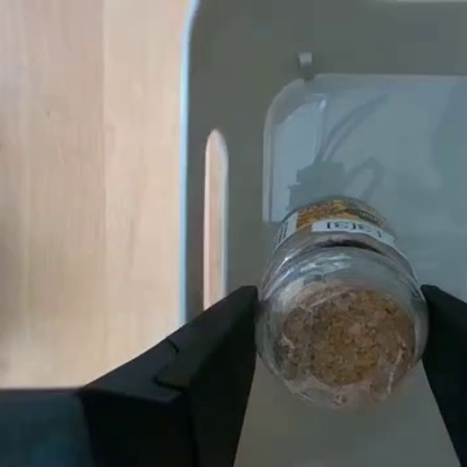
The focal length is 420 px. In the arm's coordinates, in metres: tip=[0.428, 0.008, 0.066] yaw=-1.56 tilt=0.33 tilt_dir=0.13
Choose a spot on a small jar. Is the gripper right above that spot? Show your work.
Small jar: at (343, 318)
Going straight down, the gripper lands at: (335, 310)
Offset right in the picture ≈ 0.001 m
Offset up in the picture ≈ 0.004 m
Picture right, in the arm's axes = (cos(yaw), sin(yaw)) = (cos(-1.56), sin(-1.56)) = (0.011, -1.000)
Picture up, in the arm's axes = (-sin(yaw), cos(yaw)) = (1.000, 0.011)
Move = offset right · picture right + offset up · picture up = 0.001 · (0.011, -1.000) + 0.004 · (1.000, 0.011) = (0.004, -0.001) m
Target = tip + move = (0.428, 0.008) + (0.004, -0.001) = (0.432, 0.007) m
Distance to move = √(0.004² + (-0.001)²) = 0.004 m
Lined up (within 0.02 m)? 0.004 < 0.02, so yes
